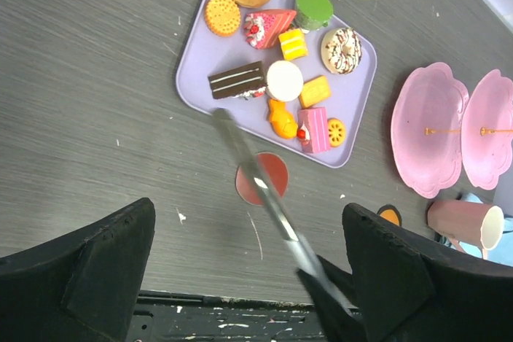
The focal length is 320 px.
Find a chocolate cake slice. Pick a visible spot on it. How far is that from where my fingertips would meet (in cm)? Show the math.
Where the fingertips would meet: pixel (246, 206), depth ≈ 14.9 cm
Chocolate cake slice: pixel (240, 82), depth ≈ 39.6 cm
Ahead = object depth - fingertip depth = 39.6 - 14.9 = 24.7 cm
Right of the fingertips ≈ -1.2 cm
Down from the fingertips ≈ -12.6 cm
Straight-line distance = sqrt(ahead^2 + right^2 + down^2) = sqrt(24.7^2 + (-1.2)^2 + (-12.6)^2) = 27.8 cm
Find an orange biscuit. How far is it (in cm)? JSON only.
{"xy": [223, 15], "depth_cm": 39.5}
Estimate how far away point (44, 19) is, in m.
0.320
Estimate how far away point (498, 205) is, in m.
0.797
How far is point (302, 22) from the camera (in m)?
0.436
